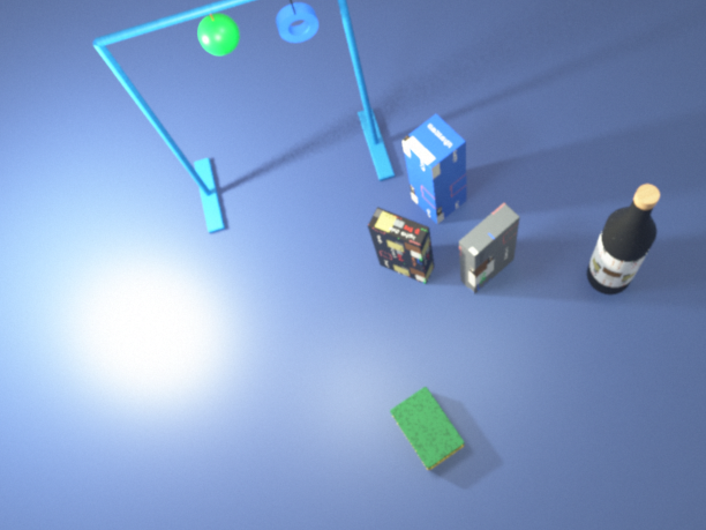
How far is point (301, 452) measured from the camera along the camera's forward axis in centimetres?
118.6

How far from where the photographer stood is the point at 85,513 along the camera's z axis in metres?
1.205

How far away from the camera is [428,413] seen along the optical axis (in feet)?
3.752

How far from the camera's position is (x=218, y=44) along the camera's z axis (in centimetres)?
100.6

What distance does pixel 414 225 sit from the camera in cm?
112.0

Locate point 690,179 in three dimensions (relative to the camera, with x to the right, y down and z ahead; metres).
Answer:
(0.613, -0.155, 1.257)

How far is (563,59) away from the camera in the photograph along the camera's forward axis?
54.87 inches

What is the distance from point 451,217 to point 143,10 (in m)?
0.852

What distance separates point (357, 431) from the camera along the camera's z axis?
1184 mm

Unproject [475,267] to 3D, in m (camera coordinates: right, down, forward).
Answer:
(0.197, 0.004, 1.126)

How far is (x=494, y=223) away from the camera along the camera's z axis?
1.095m

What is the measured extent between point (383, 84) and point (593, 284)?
57.9cm

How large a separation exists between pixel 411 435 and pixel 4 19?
1310mm

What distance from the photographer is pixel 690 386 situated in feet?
3.689

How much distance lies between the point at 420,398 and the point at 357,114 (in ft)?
1.928

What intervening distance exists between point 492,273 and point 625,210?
276 mm

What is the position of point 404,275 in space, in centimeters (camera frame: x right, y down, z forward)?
(9.3, 1.9, 127.3)
